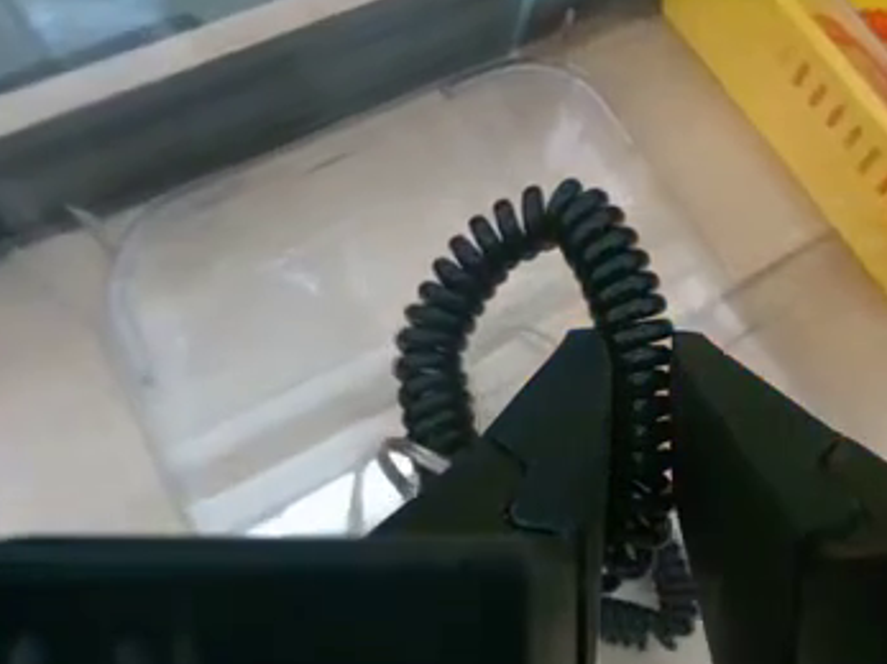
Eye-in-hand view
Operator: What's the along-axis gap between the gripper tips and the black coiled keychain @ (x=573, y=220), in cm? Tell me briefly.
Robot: 1.1 cm from the fingertips.
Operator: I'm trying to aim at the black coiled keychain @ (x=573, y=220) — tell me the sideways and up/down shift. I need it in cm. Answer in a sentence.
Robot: Jog 0.9 cm to the left and 1.8 cm up.
